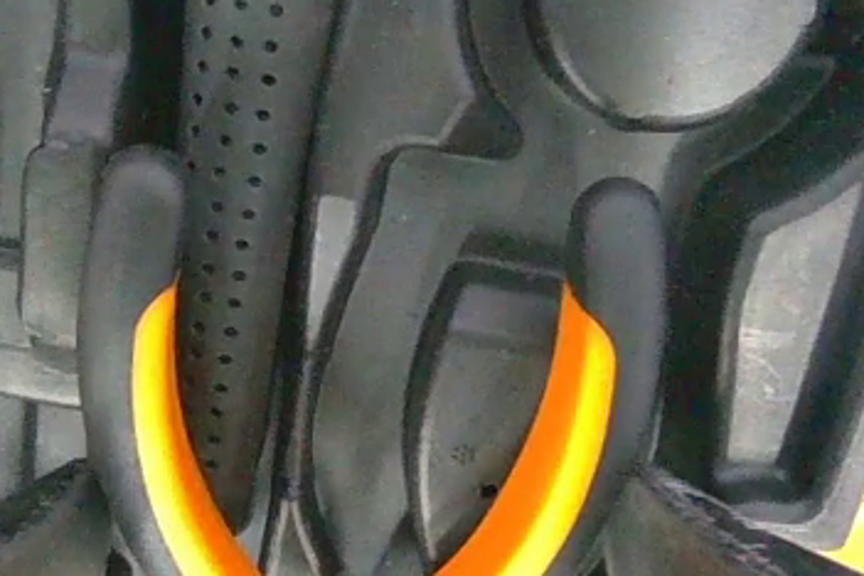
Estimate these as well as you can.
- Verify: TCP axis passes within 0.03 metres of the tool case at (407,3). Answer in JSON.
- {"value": false}
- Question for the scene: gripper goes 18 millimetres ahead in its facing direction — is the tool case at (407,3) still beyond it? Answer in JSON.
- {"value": true}
